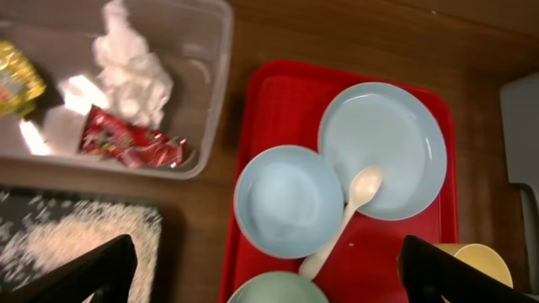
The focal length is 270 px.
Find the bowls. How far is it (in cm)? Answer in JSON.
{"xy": [288, 200], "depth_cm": 33.3}
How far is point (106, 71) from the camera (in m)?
0.294
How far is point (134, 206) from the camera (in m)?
0.305
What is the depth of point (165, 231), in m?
0.308
